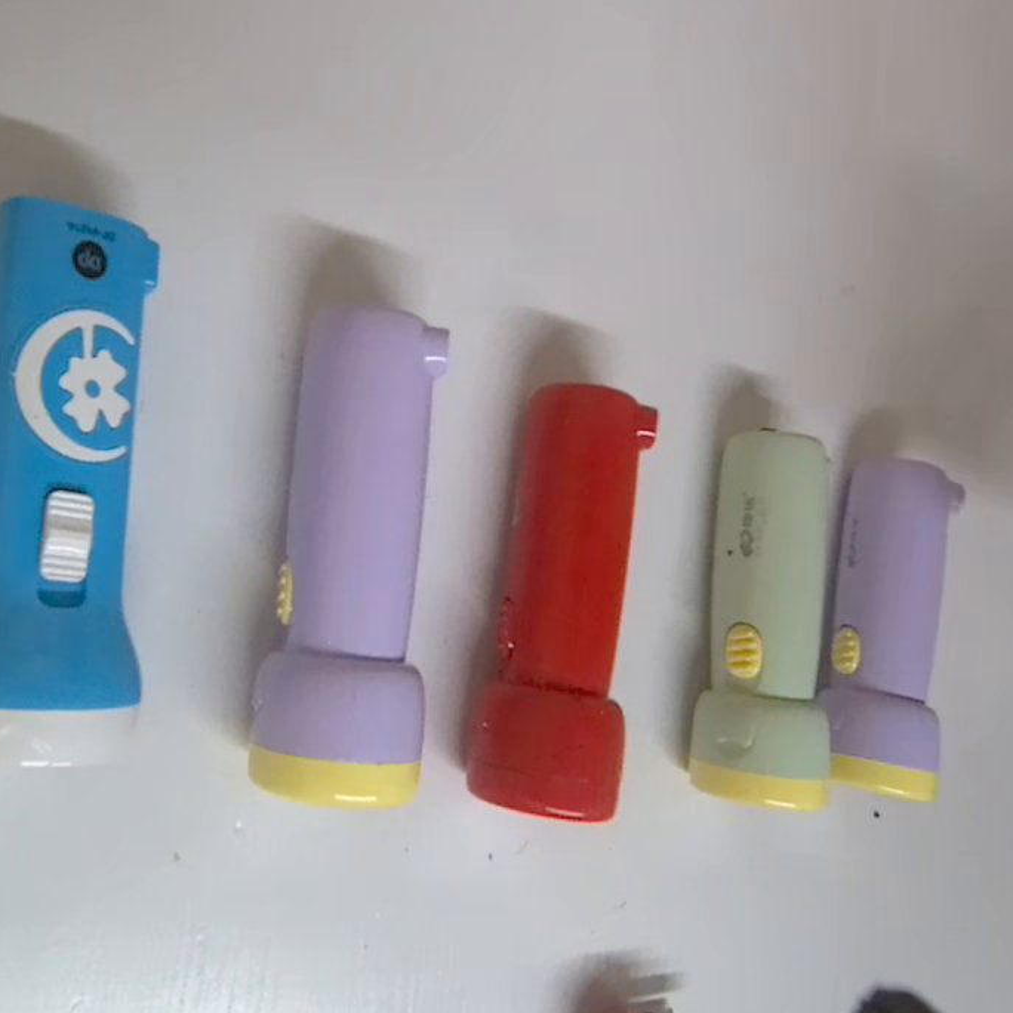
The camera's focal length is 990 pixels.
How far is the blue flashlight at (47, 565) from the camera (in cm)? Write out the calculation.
Physical span ≈ 11.3 cm
Edges: (15, 765), (104, 215)
Span in pixels = sqrt((104 - 15)^2 + (765 - 215)^2) = 557 px
Depth = focal length * physical span / span in pixels = 990 * 11.3 / 557 = 20.1 cm
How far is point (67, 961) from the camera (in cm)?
25.1
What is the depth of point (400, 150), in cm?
29.9
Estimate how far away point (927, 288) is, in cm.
44.2
